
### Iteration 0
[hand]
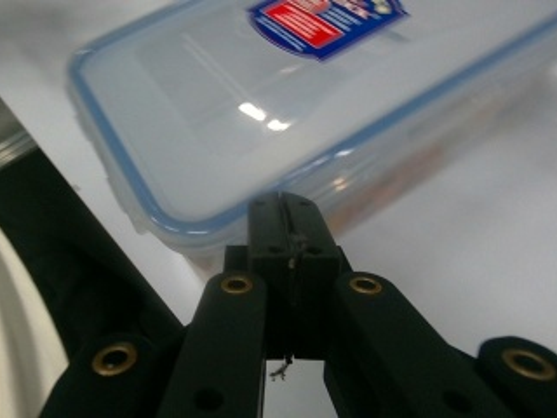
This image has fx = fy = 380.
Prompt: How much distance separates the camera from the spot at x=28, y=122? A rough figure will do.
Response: ~0.23 meters

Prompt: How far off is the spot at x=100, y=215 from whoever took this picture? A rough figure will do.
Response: ~0.19 meters

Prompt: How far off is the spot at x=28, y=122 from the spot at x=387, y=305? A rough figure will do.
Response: ~0.26 meters


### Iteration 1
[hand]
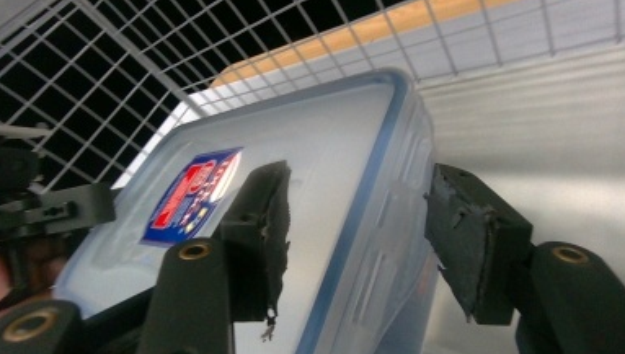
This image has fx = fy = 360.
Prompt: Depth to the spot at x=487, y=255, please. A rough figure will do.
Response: ~0.07 meters

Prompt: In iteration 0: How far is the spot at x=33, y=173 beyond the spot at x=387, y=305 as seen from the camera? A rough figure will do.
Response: ~0.21 meters

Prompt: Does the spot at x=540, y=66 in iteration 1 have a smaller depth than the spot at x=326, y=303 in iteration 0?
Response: No

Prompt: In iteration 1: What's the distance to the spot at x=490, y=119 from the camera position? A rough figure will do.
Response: ~0.18 meters

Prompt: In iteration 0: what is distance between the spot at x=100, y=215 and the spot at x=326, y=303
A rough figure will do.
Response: ~0.15 meters

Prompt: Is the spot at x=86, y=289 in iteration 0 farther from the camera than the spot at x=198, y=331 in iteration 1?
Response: Yes

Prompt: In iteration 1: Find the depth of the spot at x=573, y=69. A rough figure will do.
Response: ~0.17 meters

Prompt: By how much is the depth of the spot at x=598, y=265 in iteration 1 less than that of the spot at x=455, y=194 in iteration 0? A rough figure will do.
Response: 0.12 meters

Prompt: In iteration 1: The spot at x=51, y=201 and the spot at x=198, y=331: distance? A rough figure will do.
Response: ~0.20 meters

